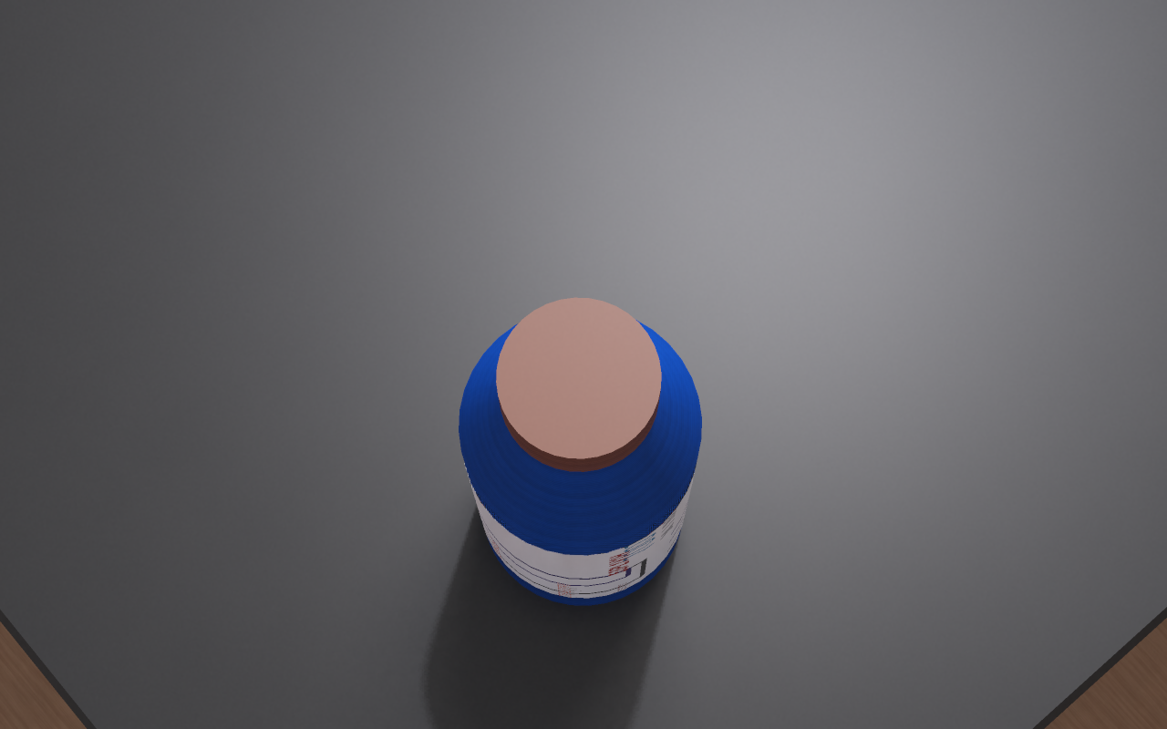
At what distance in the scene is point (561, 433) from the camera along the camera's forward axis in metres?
0.413

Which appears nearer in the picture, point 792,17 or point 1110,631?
point 1110,631

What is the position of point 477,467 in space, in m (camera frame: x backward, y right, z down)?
(-0.450, -0.021, 0.020)

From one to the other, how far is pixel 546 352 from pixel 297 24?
19.4 cm

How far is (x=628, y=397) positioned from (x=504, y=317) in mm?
150

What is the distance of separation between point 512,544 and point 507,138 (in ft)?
0.430

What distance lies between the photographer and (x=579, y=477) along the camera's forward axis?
431 mm

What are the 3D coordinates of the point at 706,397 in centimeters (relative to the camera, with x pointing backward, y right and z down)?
(-55.6, 3.0, 0.8)

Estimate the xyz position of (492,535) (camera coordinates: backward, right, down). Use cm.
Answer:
(-50.3, -2.0, 3.7)

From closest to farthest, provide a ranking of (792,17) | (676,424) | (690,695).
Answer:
(676,424)
(690,695)
(792,17)

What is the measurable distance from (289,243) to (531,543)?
0.447 ft

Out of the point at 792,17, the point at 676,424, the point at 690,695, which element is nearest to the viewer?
the point at 676,424

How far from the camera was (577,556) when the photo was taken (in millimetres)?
466

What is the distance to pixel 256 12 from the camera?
580mm

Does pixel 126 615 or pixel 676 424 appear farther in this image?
pixel 126 615

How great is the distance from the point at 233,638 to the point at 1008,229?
0.699 ft

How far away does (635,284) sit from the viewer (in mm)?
563

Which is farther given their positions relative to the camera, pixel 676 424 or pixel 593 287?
pixel 593 287

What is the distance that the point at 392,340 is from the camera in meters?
0.560

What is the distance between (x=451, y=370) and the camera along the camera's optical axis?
1.832 ft

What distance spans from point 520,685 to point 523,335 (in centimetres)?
14.8

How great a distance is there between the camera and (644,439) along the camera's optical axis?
0.426 metres

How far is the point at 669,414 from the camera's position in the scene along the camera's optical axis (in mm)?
440
